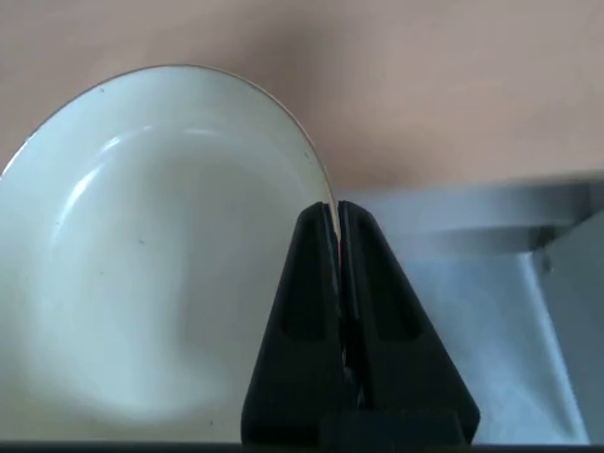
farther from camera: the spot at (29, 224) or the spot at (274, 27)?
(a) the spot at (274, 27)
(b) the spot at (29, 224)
(a) the spot at (274, 27)
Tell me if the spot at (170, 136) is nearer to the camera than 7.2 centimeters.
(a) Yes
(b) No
(b) No
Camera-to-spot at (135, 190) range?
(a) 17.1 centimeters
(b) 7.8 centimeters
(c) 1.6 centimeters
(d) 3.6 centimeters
(a) 17.1 centimeters
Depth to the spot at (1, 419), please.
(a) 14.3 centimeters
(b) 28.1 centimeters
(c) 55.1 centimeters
(a) 14.3 centimeters
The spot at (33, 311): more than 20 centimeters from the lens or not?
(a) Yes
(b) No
(b) No
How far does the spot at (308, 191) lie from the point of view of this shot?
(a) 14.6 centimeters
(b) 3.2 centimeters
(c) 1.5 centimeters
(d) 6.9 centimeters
(a) 14.6 centimeters
